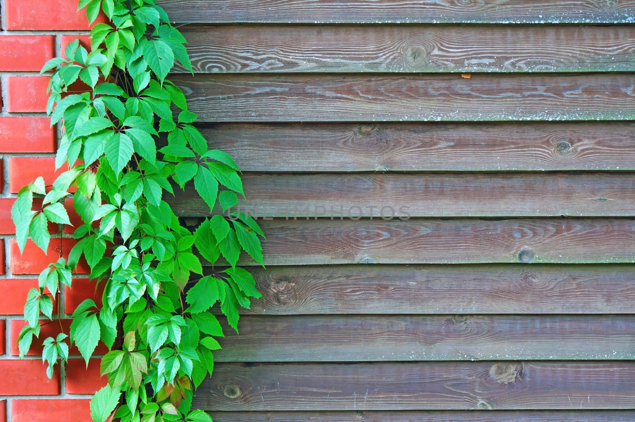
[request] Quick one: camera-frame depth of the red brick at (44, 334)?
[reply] 117.7 cm
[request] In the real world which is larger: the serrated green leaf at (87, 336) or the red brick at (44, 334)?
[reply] the red brick
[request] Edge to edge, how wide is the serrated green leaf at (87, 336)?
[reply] 5.7 cm
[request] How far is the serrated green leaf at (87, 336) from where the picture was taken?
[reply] 114.4 cm
